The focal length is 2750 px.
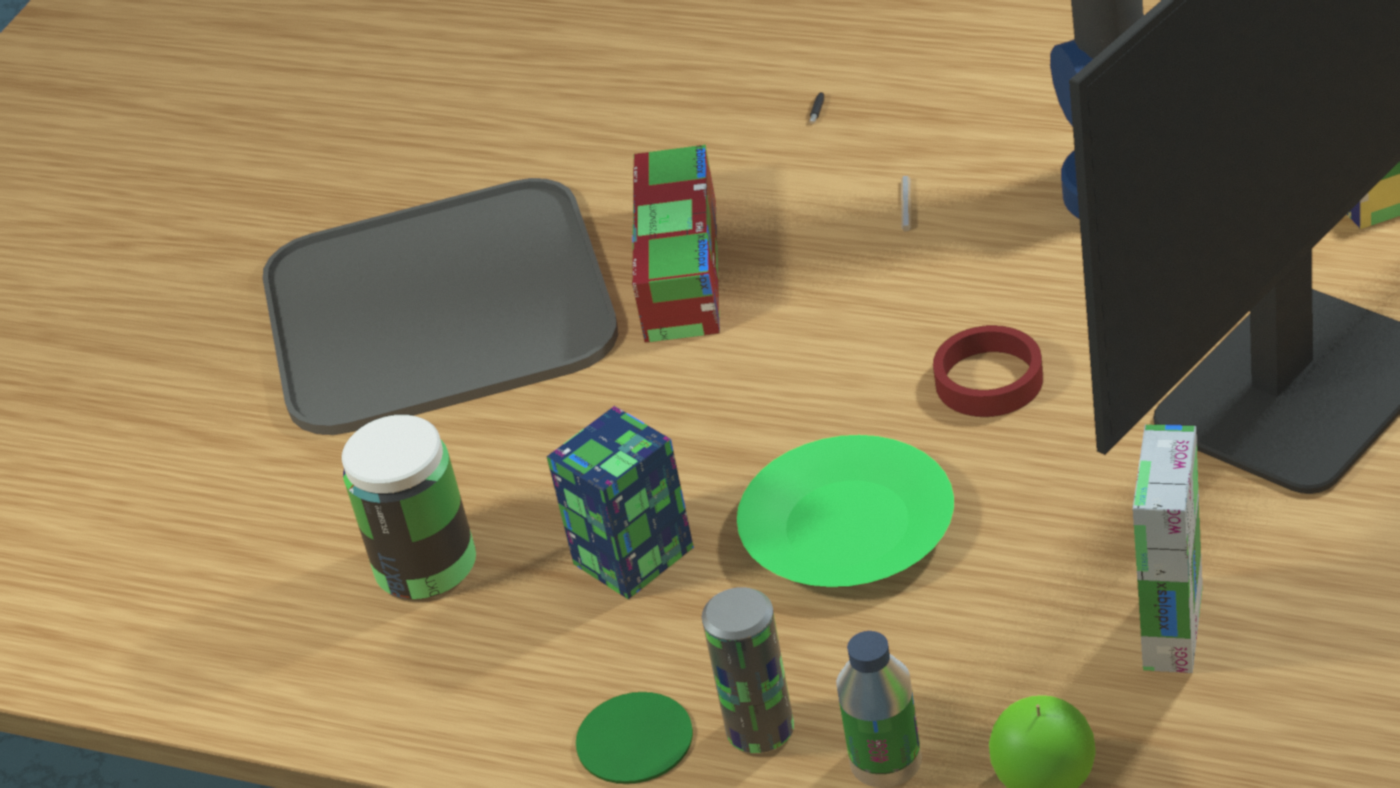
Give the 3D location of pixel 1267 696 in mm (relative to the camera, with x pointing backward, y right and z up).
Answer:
(-2060, 425, -226)

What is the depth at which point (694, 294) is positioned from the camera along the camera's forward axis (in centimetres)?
244.6

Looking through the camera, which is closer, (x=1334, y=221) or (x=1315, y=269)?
(x=1334, y=221)

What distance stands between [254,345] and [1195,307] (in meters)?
0.921

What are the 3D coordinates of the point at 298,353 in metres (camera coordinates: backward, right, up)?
(-2.541, -0.371, 0.037)

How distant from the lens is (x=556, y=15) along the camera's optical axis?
2916mm

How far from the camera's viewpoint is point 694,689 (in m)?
2.152

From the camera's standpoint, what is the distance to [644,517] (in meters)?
2.209

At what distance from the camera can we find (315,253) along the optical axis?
2.655 metres

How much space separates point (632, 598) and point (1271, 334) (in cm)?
56.5

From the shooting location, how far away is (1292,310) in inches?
88.69

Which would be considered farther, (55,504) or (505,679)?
(55,504)

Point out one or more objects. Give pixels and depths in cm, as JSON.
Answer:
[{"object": "box", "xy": [1168, 547], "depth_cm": 200.4}]

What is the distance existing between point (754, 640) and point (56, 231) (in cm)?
106.7

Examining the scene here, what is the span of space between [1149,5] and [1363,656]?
2.982 ft

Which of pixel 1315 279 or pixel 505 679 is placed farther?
pixel 1315 279

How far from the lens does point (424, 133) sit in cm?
278.7

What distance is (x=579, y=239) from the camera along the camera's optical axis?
2.609 meters
